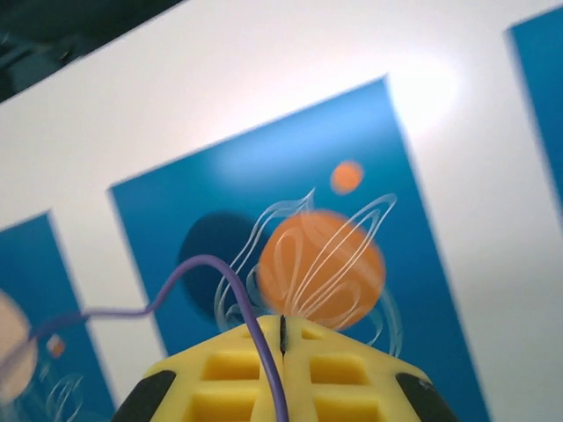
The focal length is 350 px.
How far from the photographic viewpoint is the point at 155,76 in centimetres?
47.4

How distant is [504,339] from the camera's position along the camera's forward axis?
0.396 metres

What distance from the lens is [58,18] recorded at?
89.37 inches

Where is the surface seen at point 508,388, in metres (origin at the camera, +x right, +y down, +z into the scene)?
(0.268, 0.207, 0.401)

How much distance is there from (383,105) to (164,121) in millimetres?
291

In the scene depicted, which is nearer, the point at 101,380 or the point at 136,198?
the point at 136,198

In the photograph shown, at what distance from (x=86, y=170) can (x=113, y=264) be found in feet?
0.491

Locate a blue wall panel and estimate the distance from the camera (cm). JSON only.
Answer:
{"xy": [220, 202], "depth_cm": 47.1}

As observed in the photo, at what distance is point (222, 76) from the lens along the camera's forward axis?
17.69 inches

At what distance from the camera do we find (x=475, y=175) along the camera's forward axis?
384 mm

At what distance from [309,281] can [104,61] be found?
426 millimetres

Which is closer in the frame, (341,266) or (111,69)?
(341,266)

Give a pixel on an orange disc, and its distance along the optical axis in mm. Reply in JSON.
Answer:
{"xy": [321, 268], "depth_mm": 444}

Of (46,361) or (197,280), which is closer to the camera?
(197,280)

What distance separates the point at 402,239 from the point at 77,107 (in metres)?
0.499

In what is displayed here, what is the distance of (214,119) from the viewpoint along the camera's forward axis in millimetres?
459

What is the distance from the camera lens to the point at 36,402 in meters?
0.615

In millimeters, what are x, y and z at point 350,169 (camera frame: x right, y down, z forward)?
(86, -51, 420)

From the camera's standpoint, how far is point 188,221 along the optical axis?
0.488m
